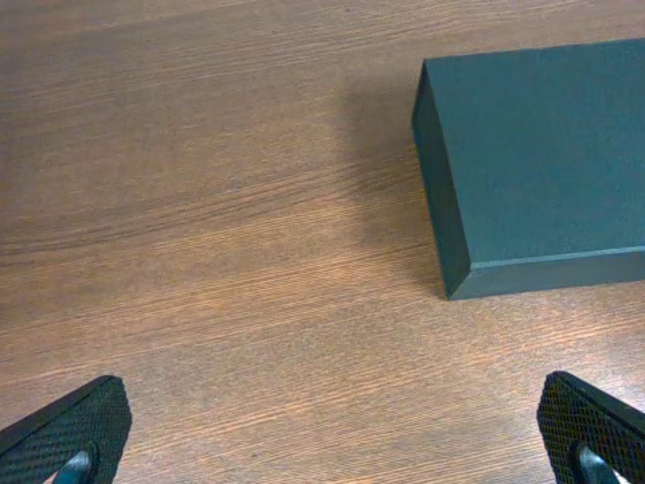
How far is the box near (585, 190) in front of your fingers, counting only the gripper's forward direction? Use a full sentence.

In the pointing direction, the distance still to close between the jaws and the box is 21.9 cm.

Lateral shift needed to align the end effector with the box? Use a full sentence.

Centering the tool tip on the box calls for a sideways translation of 17.4 cm right.

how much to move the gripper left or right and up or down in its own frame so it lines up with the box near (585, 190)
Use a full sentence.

Aligning the claw with the box near (585, 190) in the gripper's frame takes 17.4 cm right and 2.9 cm down.

